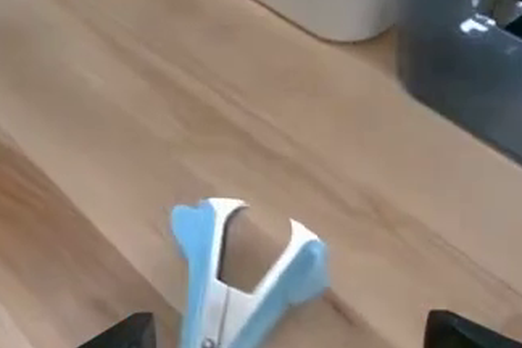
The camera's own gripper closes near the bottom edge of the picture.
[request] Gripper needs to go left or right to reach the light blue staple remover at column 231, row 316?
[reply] Left!
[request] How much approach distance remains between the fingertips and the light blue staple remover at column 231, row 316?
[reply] 2.1 in in the pointing direction.
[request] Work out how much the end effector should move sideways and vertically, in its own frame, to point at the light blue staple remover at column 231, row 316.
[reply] Move the gripper 0.6 in left and 1.0 in down.
